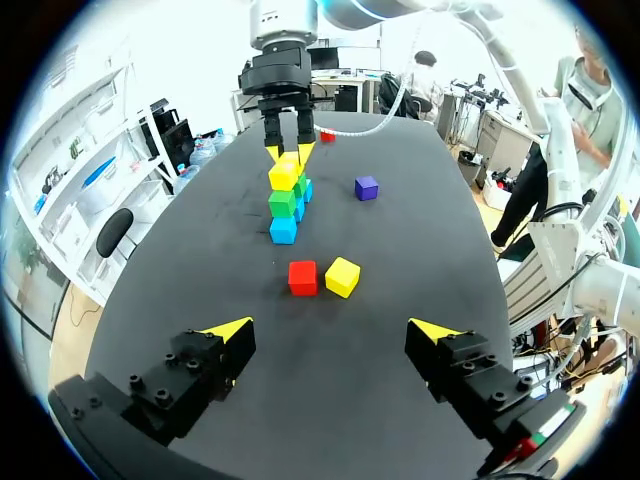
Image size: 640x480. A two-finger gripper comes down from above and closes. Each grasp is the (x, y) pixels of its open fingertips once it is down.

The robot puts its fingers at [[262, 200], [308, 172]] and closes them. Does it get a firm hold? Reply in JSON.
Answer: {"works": true}

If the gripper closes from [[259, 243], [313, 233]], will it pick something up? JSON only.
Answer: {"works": false, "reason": "slips"}

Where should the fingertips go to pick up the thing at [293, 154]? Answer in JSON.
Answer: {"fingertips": [[260, 187], [315, 180]]}

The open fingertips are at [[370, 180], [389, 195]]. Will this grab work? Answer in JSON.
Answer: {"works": false, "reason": "slips"}

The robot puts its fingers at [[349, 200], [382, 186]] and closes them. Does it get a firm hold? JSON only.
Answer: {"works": true}

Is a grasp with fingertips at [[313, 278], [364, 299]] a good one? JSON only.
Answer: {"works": false, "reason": "blocked"}

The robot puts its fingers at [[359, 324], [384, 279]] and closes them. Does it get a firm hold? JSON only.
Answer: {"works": false, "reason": "misses"}

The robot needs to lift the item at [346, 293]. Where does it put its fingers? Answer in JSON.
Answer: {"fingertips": [[323, 272], [362, 291]]}

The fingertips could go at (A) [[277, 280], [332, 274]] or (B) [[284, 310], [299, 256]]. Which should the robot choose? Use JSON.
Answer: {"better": "B", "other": "blocked"}

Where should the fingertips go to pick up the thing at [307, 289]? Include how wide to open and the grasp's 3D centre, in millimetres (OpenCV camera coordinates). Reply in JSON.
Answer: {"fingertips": [[284, 281], [322, 269]], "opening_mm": 50, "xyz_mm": [-32, 39, 264]}

